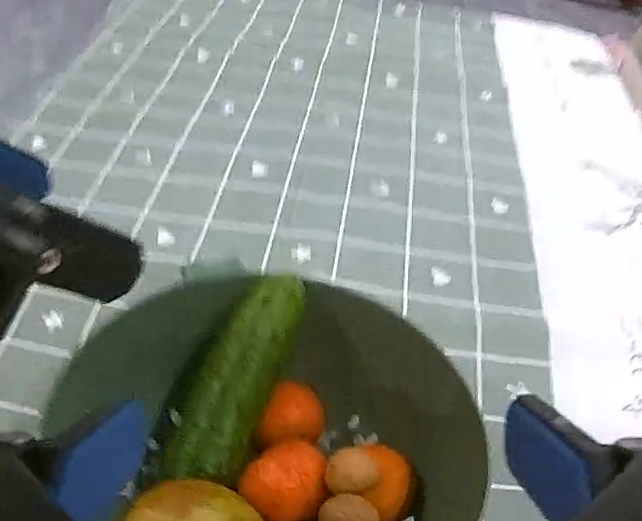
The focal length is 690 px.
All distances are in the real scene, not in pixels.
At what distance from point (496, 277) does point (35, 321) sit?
1.036ft

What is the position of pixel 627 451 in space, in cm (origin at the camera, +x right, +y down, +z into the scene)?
(4.5, 2.9, 9.4)

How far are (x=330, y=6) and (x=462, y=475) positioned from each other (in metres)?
0.674

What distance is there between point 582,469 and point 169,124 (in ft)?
1.815

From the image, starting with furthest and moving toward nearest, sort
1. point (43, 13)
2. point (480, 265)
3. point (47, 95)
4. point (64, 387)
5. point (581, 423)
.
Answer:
1. point (43, 13)
2. point (47, 95)
3. point (480, 265)
4. point (581, 423)
5. point (64, 387)

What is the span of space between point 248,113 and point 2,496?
57.1 centimetres

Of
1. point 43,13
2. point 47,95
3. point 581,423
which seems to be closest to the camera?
point 581,423

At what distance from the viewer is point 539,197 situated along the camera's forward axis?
56.7cm

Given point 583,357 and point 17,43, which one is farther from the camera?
point 17,43

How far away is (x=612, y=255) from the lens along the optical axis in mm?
519

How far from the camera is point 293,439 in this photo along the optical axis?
1.081 ft

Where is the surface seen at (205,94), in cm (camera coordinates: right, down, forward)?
(-11.0, -15.7, 64.3)

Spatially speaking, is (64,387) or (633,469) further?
(64,387)

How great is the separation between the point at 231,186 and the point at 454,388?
0.932 feet

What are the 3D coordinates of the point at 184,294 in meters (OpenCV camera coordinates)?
(-0.069, 0.017, 0.348)

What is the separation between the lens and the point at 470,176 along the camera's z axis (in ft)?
1.903

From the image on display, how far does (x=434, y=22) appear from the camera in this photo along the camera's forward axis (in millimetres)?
819

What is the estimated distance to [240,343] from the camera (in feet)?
1.075

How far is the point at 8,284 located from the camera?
11.3 centimetres

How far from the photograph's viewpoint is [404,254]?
1.635ft

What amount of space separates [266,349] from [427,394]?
0.081 metres

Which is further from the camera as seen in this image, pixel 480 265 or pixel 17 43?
pixel 17 43

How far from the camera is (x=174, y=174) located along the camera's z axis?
0.549 meters
